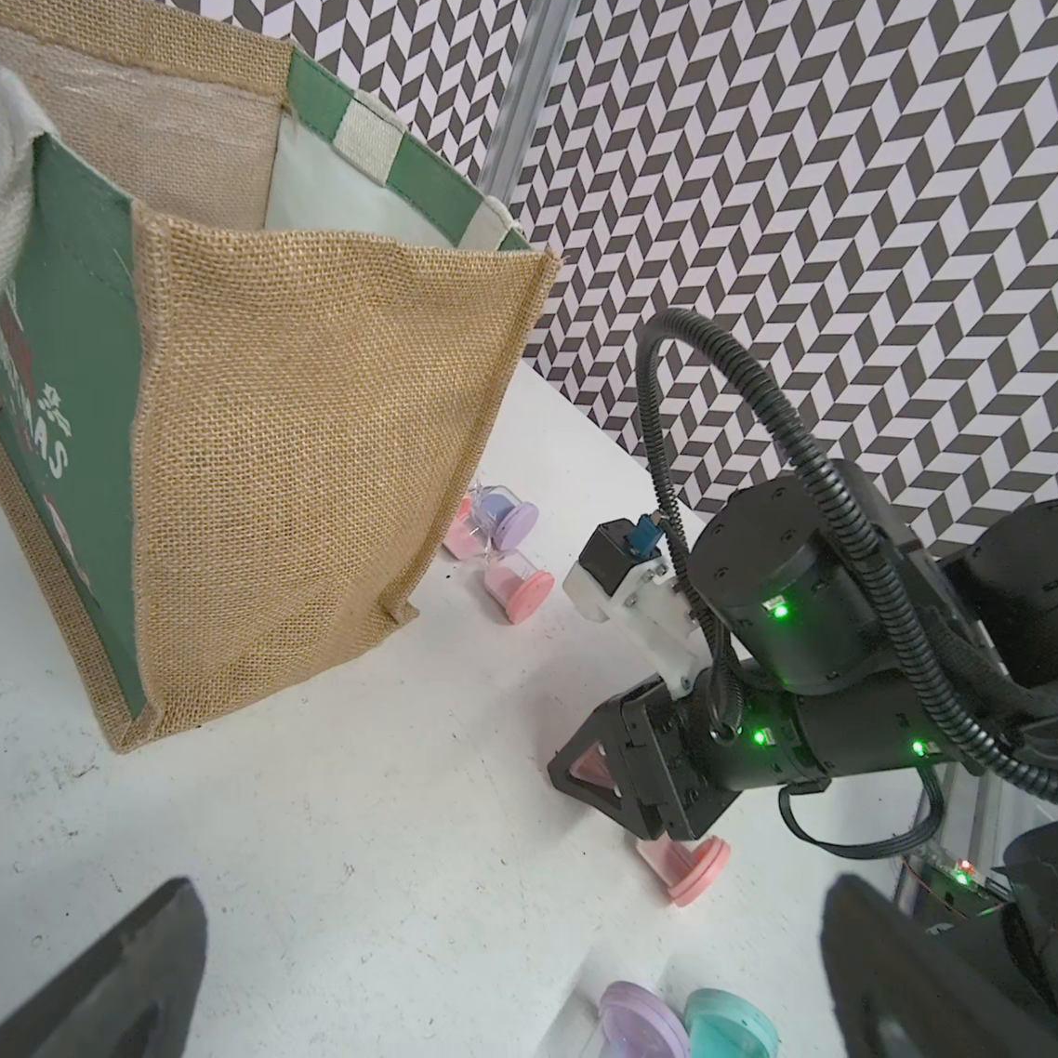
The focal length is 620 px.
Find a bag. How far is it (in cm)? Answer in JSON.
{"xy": [248, 297], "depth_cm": 18.6}
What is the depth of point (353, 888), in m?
0.288
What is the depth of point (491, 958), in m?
0.291
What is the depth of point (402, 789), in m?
0.328
